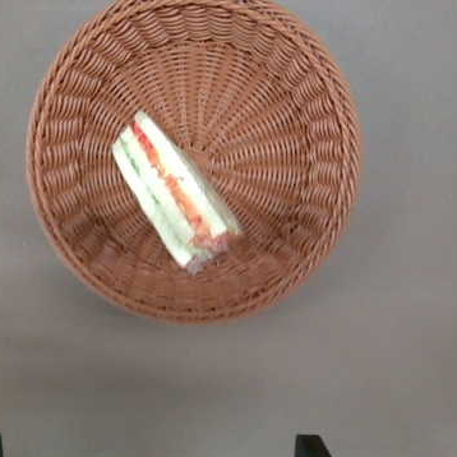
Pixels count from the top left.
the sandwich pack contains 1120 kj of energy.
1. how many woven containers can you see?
there is one woven container.
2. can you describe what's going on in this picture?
a round brown woven basket sits on a plain grey surface, with a wrapped sandwich lying inside it. the sandwich has white bread with orange-red and green fillings showing. a bit of a dark gripper pokes in at the bottom edge.
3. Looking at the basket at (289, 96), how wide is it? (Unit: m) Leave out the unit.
0.293
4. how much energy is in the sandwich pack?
1120 kj
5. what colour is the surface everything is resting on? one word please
grey
